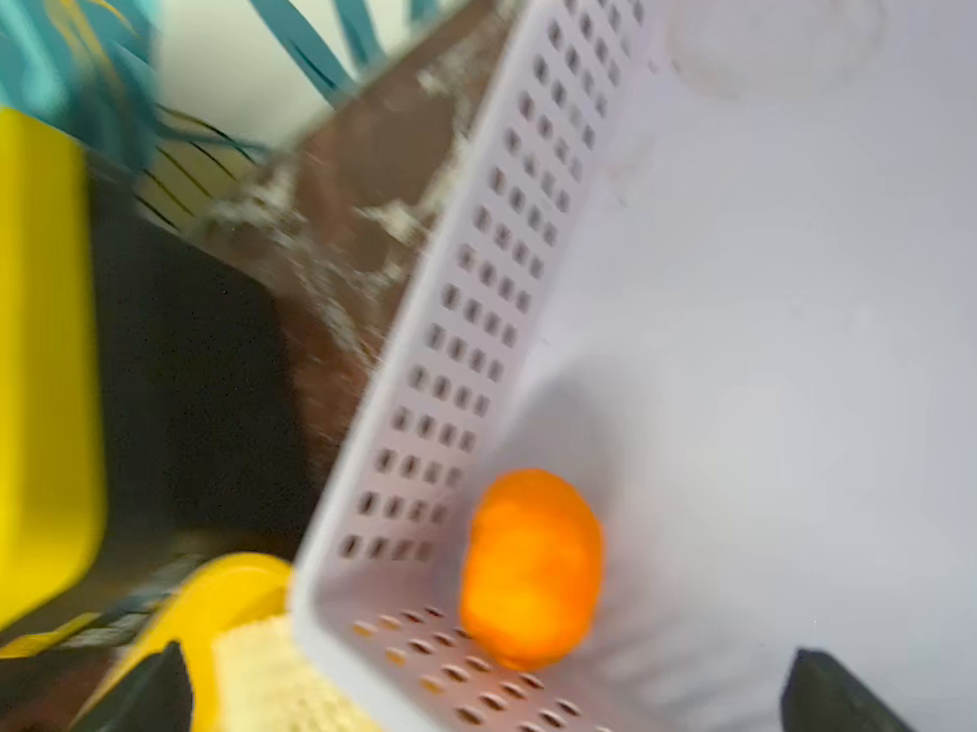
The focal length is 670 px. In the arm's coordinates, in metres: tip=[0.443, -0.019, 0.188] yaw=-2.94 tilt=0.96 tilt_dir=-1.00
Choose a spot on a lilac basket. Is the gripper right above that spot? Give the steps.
Lilac basket: at (575, 134)
Where the gripper would land: (702, 647)
Offset right in the image ≈ -0.023 m
Offset up in the image ≈ 0.183 m
Image right, in the arm's axes = (cos(yaw), sin(yaw)) = (cos(-2.94), sin(-2.94)) = (-0.980, -0.200)
Image up, in the arm's axes = (-sin(yaw), cos(yaw)) = (0.200, -0.980)
Move = offset right × image right + offset up × image up = -0.023 × (-0.980, -0.200) + 0.183 × (0.200, -0.980) = (0.059, -0.175) m
New position = tip + move = (0.443, -0.019) + (0.059, -0.175) = (0.502, -0.194) m
Distance to move = √(0.059² + (-0.175)²) = 0.185 m
Lined up (within 0.02 m)? 0.185 ≥ 0.02, so no
